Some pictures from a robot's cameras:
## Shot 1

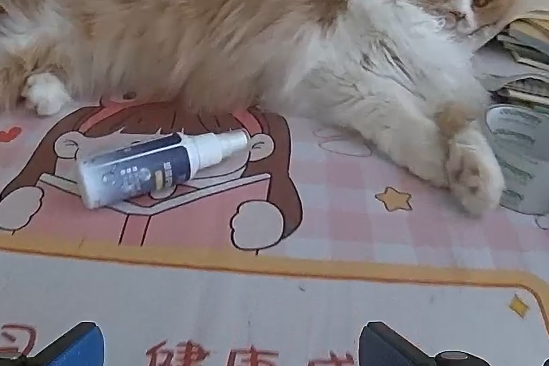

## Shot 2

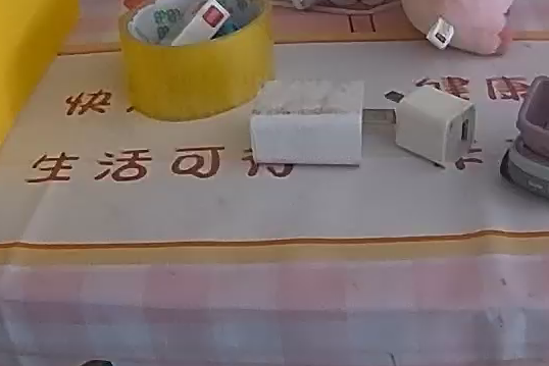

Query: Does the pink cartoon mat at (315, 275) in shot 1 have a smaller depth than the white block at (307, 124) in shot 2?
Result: yes
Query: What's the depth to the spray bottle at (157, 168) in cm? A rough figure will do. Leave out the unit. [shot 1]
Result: 31
